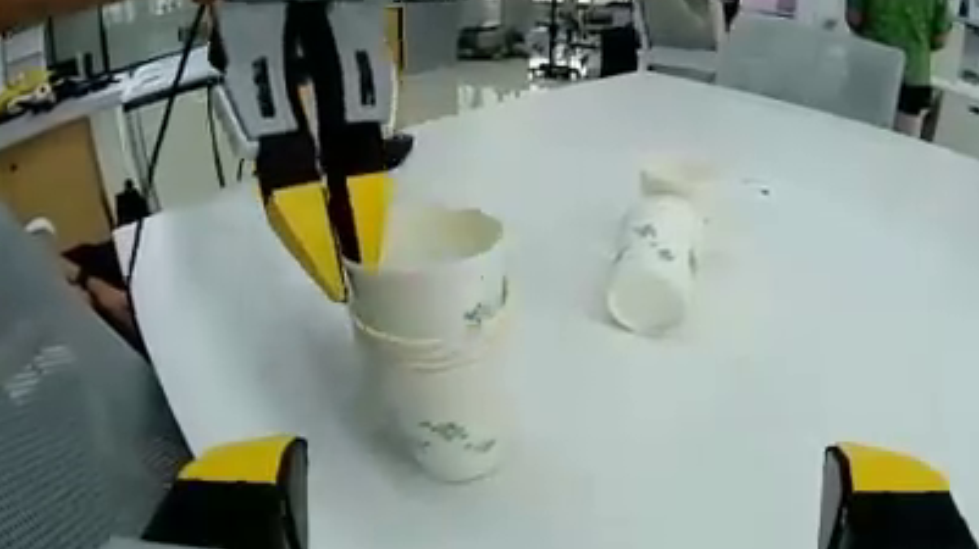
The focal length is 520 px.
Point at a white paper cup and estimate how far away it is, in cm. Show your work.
Position in the image: (653, 269)
Edges: (619, 254), (692, 273)
Span in pixels = √((692 - 619)² + (273 - 254)²) = 75 px
Actual span ≈ 5.2 cm
Distance = focal length · actual span / span in pixels = 520 · 5.2 / 75 = 36.1 cm
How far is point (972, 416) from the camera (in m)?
0.252
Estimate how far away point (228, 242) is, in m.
0.430
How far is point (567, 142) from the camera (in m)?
0.737
